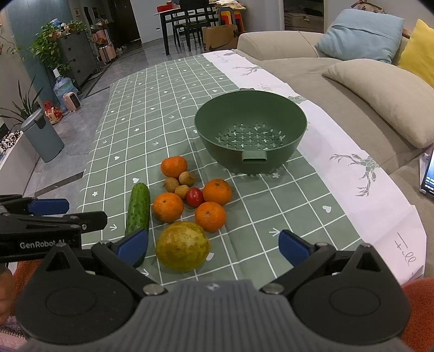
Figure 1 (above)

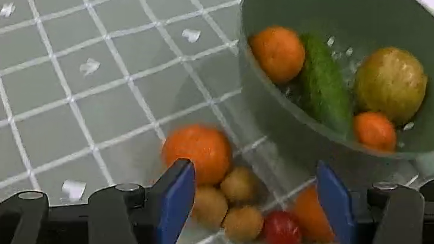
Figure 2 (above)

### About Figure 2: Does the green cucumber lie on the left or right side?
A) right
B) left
A)

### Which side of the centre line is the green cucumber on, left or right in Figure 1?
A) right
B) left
B)

